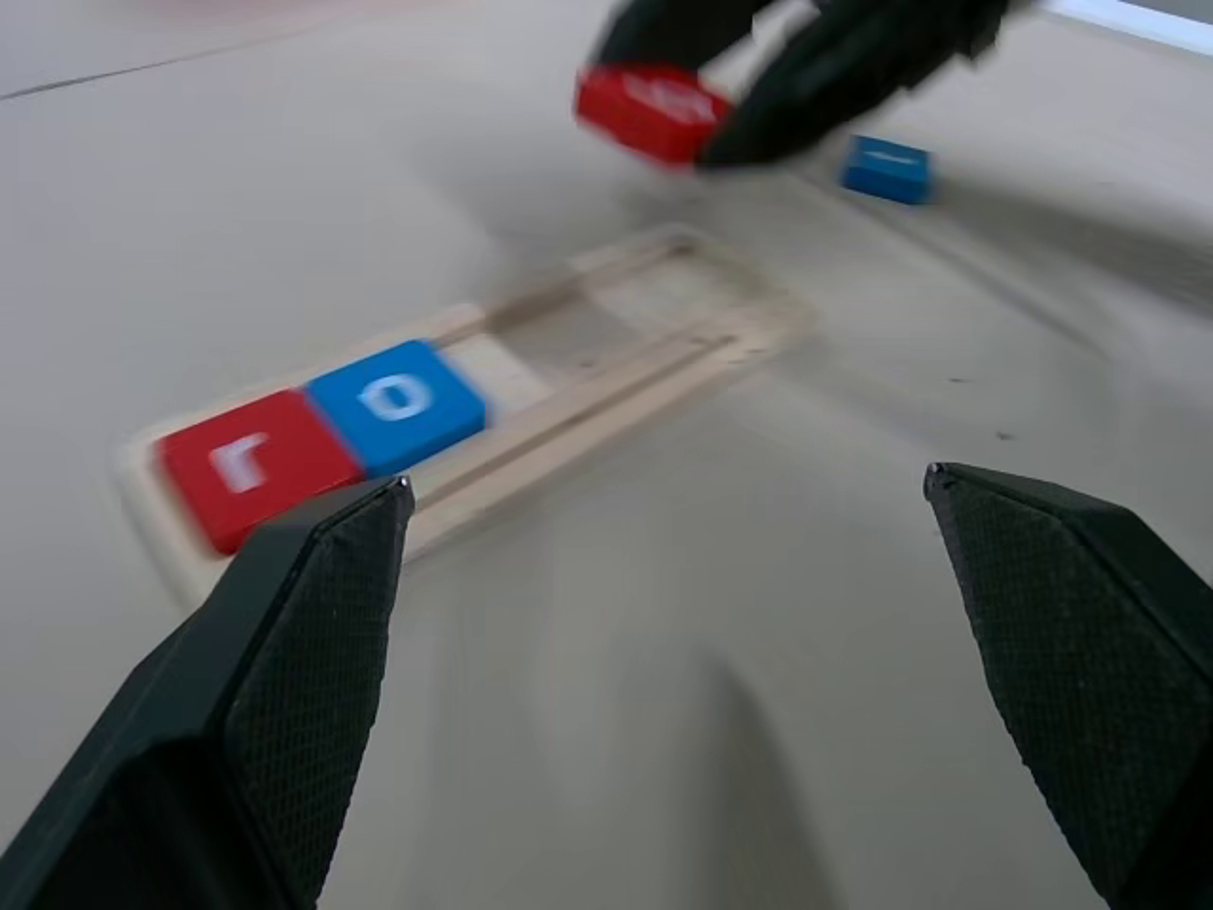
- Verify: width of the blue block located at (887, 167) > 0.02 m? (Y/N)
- Y
